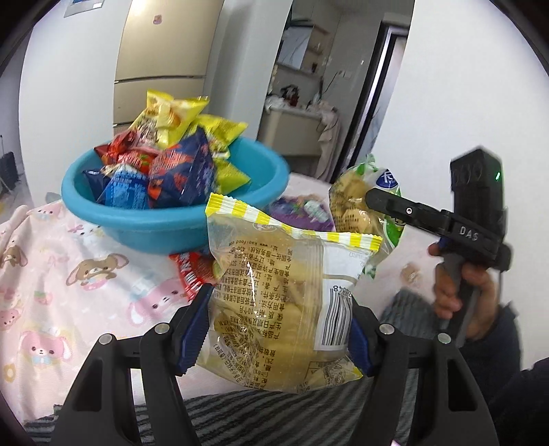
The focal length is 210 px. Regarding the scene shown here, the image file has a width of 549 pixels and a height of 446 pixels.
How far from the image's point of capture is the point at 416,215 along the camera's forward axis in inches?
5.54

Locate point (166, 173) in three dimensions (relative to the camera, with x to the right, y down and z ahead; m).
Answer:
(-0.108, -0.057, 0.186)

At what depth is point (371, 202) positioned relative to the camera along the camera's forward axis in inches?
6.37

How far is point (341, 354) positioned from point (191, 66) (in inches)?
51.06

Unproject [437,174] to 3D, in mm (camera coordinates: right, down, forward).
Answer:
(494, -171, 478)

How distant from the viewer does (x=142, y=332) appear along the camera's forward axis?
160 millimetres

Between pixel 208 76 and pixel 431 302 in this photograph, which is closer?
pixel 431 302

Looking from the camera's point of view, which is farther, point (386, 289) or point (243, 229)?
point (386, 289)

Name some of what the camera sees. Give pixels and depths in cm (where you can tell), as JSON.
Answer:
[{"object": "heaped blue plastic basin", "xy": [261, 192], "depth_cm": 22.6}, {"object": "clear yellow-striped snack bag", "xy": [292, 302]}]

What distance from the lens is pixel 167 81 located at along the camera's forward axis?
80.0cm

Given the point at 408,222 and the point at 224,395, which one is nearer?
the point at 224,395

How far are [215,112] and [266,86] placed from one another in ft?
1.493

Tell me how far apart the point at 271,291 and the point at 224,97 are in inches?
62.49

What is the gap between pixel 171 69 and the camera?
2.513 ft

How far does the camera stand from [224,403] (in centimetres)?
11.4

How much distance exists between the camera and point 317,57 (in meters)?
1.627

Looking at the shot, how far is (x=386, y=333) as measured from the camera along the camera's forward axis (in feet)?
0.219

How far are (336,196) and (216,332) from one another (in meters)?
0.149
